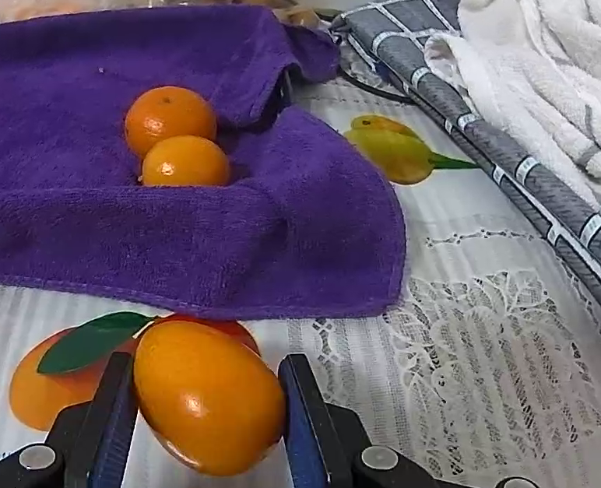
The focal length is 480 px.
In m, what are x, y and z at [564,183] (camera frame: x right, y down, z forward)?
(0.122, -0.027, 0.196)

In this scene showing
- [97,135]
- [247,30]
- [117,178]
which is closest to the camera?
[117,178]

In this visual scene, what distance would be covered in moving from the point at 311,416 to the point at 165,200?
89mm

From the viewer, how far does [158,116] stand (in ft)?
0.640

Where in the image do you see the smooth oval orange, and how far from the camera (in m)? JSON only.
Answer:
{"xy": [209, 397], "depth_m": 0.095}

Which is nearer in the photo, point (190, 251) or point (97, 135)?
point (190, 251)

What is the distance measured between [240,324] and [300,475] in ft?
0.259

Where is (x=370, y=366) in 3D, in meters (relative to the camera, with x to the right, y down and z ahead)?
(0.024, 0.040, 0.154)

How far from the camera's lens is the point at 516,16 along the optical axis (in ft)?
0.913

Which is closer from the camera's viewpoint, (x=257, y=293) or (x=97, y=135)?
(x=257, y=293)

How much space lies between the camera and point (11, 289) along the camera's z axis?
0.519 feet

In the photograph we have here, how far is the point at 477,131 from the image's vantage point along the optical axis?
223mm

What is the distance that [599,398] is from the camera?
0.491 feet

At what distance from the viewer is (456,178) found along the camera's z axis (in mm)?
236

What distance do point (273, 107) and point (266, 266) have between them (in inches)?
4.05

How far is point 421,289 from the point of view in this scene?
180 mm

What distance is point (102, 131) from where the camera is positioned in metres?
0.229
